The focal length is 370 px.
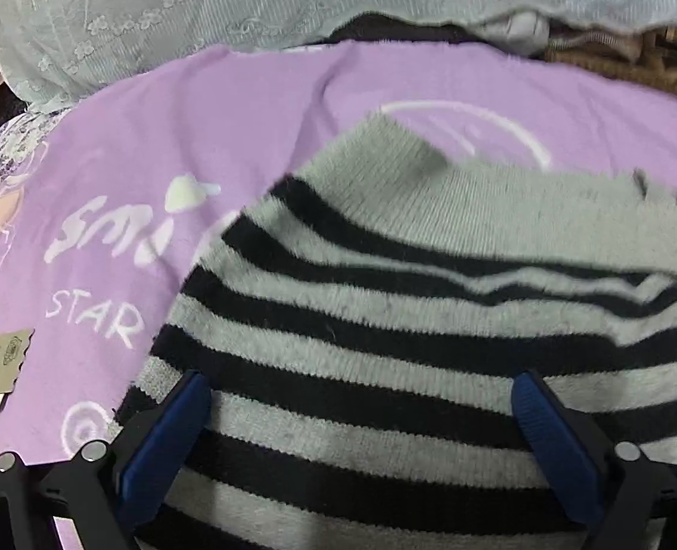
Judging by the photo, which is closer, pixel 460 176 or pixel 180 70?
pixel 460 176

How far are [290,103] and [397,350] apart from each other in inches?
9.21

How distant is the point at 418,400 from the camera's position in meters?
0.108

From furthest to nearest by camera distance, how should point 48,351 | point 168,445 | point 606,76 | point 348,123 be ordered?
point 606,76 → point 348,123 → point 48,351 → point 168,445

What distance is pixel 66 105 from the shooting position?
55.3 cm

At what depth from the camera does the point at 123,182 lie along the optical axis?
0.248 m

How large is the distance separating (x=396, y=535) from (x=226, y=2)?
60.7cm

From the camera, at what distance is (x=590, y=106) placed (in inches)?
8.63

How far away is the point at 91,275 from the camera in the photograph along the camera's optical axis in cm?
17.6

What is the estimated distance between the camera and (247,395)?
0.372ft

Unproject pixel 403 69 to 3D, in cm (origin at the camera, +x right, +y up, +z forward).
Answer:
(5.8, 19.1, 29.8)

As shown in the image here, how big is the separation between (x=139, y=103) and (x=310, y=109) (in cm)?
24.1

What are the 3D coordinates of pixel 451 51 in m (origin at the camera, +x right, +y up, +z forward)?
(0.111, 0.227, 0.308)

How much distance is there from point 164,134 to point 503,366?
305 millimetres

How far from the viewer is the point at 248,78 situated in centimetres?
32.8

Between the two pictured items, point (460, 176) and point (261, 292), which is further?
point (460, 176)

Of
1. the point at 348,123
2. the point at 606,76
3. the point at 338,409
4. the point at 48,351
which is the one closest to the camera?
the point at 338,409

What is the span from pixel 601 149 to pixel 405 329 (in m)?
0.212

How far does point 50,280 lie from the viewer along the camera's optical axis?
18.6 cm

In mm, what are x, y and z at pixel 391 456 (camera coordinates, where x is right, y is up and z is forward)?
(15, -53, 96)

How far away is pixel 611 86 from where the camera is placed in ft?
0.762

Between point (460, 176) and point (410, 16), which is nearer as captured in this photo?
point (460, 176)

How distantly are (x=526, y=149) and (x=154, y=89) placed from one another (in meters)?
0.411
